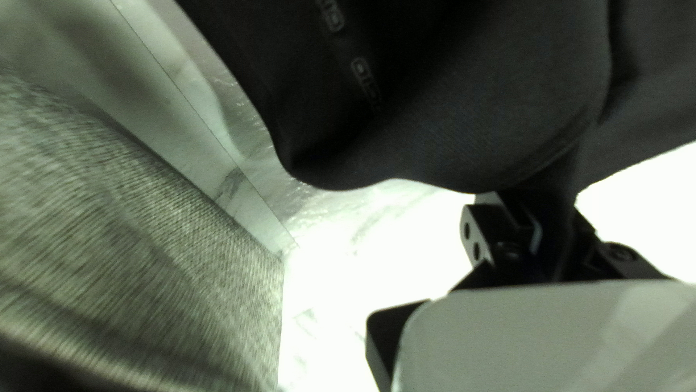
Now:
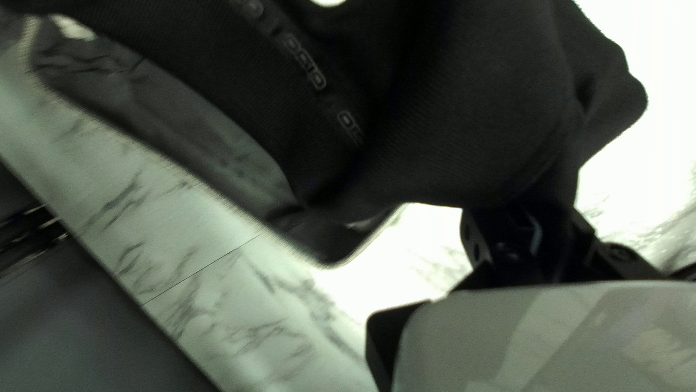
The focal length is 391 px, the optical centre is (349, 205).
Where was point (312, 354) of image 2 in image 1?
out of view
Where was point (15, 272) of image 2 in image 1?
out of view
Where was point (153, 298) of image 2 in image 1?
out of view
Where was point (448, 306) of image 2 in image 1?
on the gripper
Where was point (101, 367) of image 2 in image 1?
out of view
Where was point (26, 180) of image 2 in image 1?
out of view
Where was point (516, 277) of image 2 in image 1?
on the gripper
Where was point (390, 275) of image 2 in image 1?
out of view
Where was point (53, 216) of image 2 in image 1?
out of view
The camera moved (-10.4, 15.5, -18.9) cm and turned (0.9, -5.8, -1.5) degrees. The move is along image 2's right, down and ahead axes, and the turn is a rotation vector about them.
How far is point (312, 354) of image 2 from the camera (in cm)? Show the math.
In image 1: out of view, so can't triangulate
Depth ≈ 52.9 cm
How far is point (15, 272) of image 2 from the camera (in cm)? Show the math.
In image 1: out of view, so can't triangulate
Depth ≈ 42.6 cm
